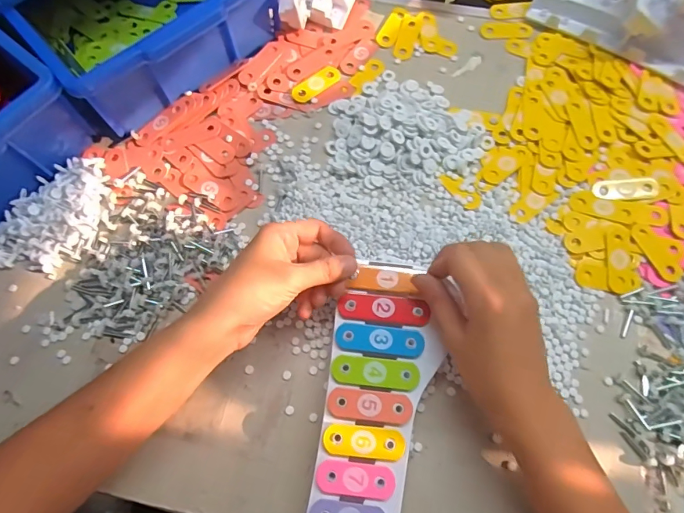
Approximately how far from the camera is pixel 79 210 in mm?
429

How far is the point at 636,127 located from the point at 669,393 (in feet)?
0.920

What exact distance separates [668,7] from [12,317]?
0.735 meters

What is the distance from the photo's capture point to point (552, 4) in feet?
1.651

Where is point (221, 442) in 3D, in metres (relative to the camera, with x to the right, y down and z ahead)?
(-0.106, 0.163, 0.365)

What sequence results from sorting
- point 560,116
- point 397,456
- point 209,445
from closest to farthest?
point 397,456
point 209,445
point 560,116

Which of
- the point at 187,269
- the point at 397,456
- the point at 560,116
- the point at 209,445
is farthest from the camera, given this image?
the point at 560,116

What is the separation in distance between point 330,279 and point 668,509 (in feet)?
1.113

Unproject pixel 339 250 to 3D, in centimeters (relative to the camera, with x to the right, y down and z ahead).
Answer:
(-0.2, -0.5, 36.9)

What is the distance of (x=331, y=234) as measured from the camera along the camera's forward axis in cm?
36.9

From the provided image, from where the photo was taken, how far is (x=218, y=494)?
0.352m

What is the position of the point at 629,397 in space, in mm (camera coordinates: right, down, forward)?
(257, 126, 372)

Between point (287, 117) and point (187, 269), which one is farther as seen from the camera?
point (287, 117)

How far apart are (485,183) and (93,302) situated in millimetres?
416

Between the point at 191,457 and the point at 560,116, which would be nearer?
the point at 191,457

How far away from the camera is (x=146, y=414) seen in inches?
12.08

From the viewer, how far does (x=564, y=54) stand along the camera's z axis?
1.636 feet

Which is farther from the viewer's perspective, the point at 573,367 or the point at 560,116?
the point at 560,116

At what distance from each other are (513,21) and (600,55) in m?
0.112

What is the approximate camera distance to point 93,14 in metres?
0.527

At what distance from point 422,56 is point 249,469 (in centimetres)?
48.6

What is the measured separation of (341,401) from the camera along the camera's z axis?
1.129 feet

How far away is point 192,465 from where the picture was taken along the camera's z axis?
1.175 feet
